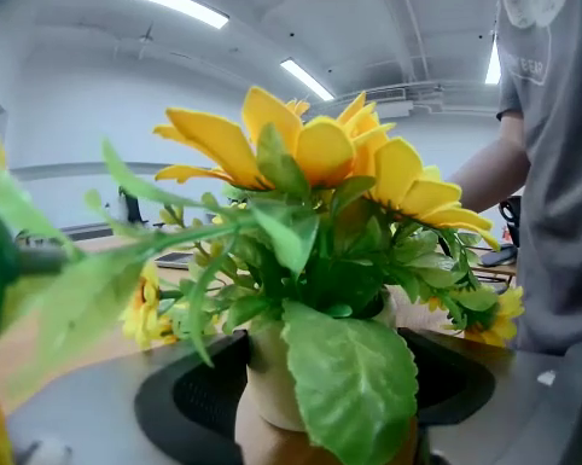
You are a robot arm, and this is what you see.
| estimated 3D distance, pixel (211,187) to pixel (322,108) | 112 inches |
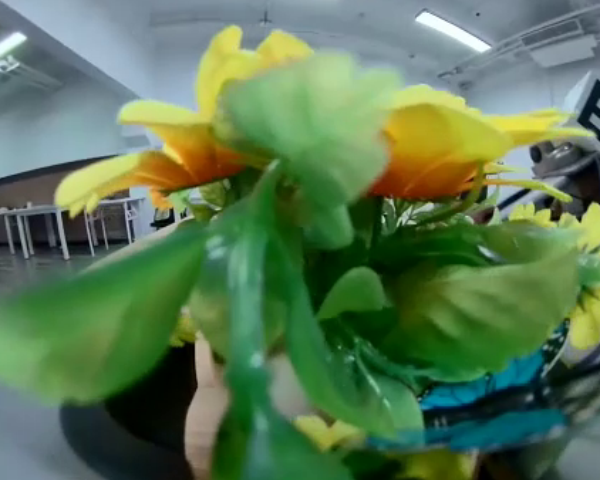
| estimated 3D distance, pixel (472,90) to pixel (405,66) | 62 inches |
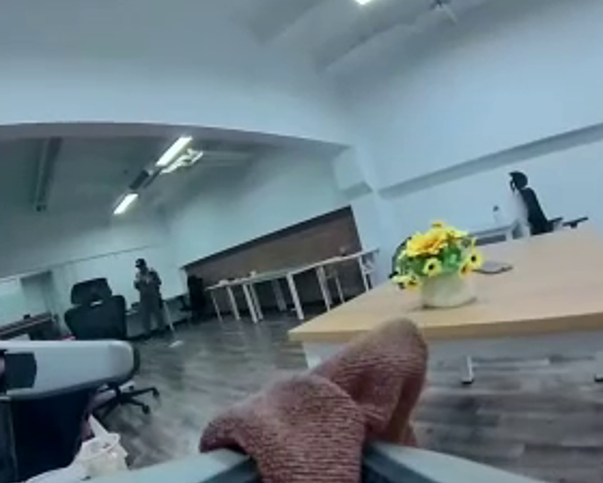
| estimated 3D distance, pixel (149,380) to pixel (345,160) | 140 inches |
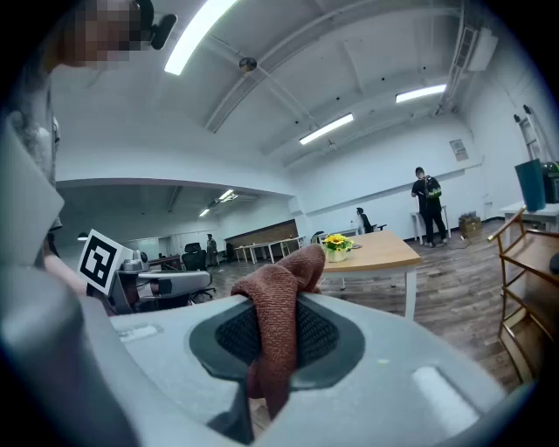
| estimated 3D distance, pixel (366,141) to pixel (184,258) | 202 inches |
